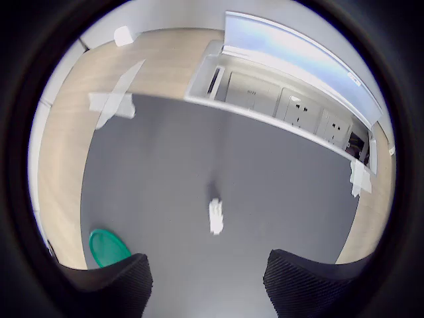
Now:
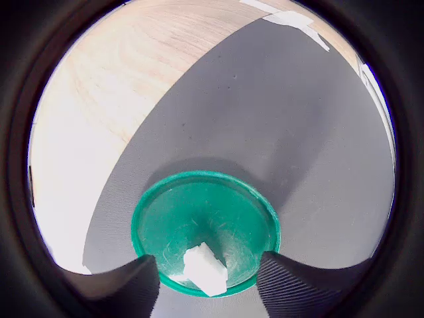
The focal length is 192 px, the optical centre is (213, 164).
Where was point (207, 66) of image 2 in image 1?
[83, 183]
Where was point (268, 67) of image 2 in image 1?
[98, 172]
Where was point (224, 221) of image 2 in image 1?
[109, 244]
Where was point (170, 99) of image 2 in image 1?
[80, 202]
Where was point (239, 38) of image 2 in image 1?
[87, 157]
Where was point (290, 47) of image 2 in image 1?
[105, 144]
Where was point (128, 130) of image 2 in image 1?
[77, 216]
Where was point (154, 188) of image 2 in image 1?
[89, 236]
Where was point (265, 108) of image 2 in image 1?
[101, 196]
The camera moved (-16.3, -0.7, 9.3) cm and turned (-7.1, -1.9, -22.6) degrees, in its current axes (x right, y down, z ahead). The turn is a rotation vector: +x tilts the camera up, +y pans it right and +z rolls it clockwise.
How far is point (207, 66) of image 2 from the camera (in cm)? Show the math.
Same point in image 1: (83, 183)
Lens distortion: too large to triangulate
Depth ≈ 10.0 cm
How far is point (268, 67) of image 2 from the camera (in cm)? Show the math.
Same point in image 1: (98, 172)
Lens distortion: too large to triangulate
Depth ≈ 9.8 cm
